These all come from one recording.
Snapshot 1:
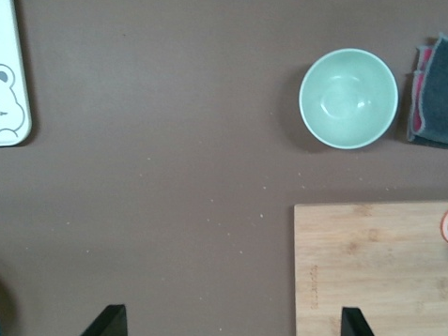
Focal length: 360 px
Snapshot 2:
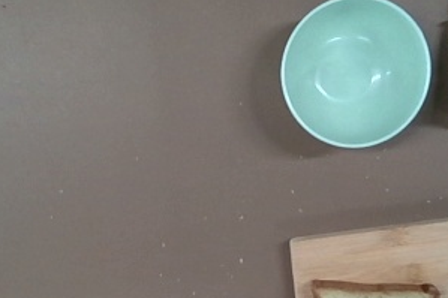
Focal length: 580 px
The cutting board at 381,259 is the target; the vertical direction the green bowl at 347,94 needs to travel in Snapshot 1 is down.
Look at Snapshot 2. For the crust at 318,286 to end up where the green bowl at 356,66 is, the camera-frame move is 2.9 cm to the right, 19.3 cm up and 2.4 cm back.
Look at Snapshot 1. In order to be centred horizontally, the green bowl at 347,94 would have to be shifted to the left.
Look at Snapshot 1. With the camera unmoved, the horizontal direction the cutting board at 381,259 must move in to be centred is left.
